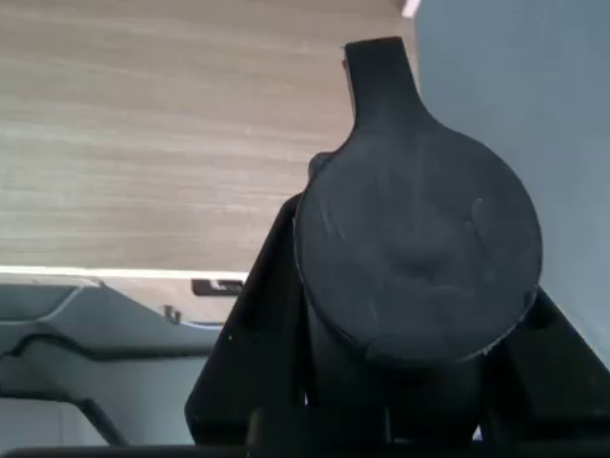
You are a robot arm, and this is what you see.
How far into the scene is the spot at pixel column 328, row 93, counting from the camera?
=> It's 47.1 cm away.
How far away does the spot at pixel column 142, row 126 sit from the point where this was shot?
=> Looks like 42.2 cm.
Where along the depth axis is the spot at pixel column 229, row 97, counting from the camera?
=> Looks like 44.9 cm.
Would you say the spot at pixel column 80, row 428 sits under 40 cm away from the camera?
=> no
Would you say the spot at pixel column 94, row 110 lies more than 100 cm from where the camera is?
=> no
